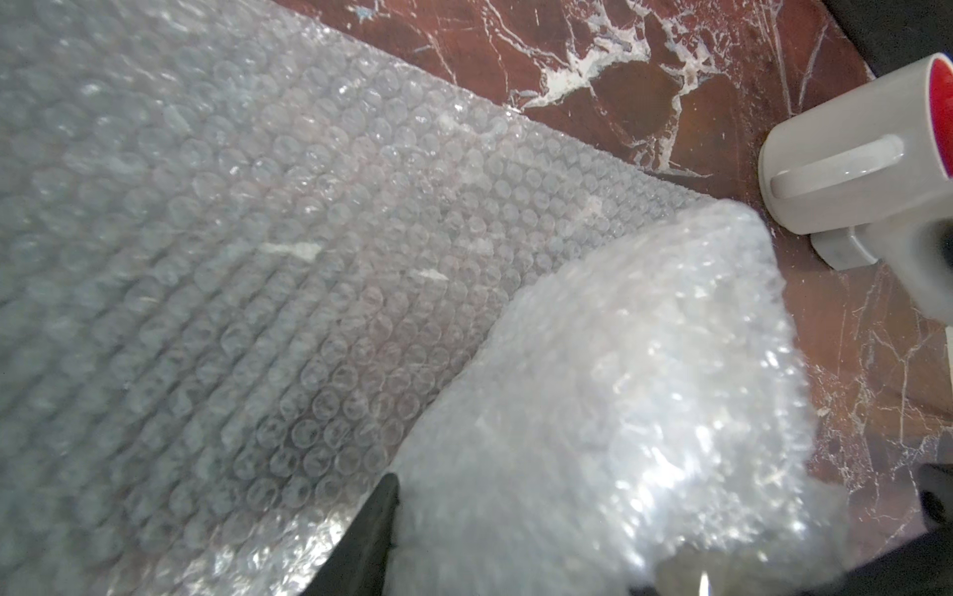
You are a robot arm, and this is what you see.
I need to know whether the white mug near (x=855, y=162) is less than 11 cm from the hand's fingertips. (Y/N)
N

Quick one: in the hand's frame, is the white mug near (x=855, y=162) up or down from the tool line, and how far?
up by 6.6 cm

